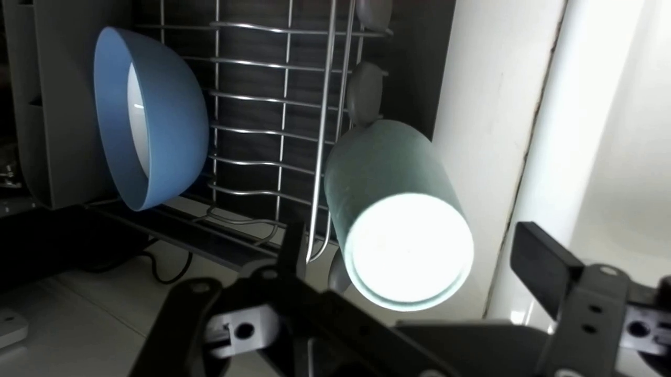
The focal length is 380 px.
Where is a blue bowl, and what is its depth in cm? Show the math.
Pixel: (175, 111)
Edges: (135, 33), (168, 199)
Size in pixels = sqrt((168 - 135)**2 + (199 - 33)**2) = 169 px
Real size ~ 15.7 cm
Depth = focal length * real size / size in pixels = 380 * 15.7 / 169 = 35.3 cm
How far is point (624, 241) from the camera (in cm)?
43.4
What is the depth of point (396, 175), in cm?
19.0
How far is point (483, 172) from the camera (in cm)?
33.3
